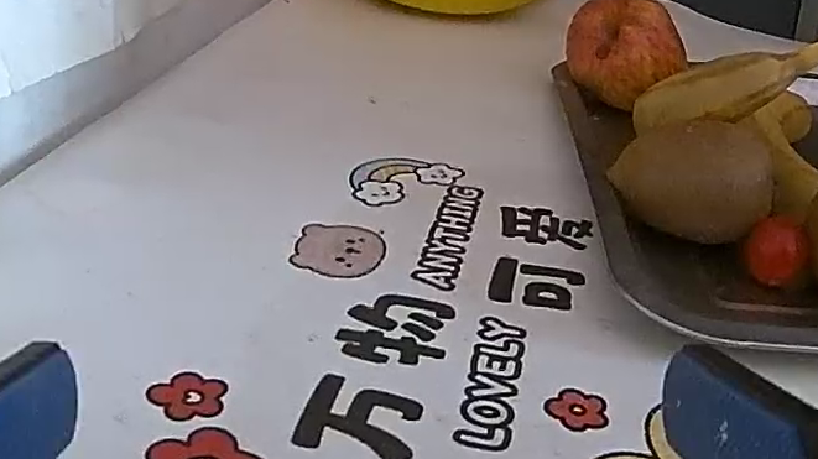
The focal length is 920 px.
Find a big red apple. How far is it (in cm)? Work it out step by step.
Position in the image: (625, 45)
Edges: (574, 79), (669, 12)
Apparent span = √((669 − 574)² + (79 − 12)²) = 116 px
Actual span ≈ 6.2 cm
Depth = focal length × actual span / apparent span = 920 × 6.2 / 116 = 49.2 cm
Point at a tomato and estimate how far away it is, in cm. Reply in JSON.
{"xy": [777, 245], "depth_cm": 31.4}
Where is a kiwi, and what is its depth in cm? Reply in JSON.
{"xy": [702, 184], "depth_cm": 32.9}
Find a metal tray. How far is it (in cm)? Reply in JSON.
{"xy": [640, 256], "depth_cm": 31.3}
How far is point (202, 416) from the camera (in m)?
0.232
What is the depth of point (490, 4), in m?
0.630
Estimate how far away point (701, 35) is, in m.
0.660
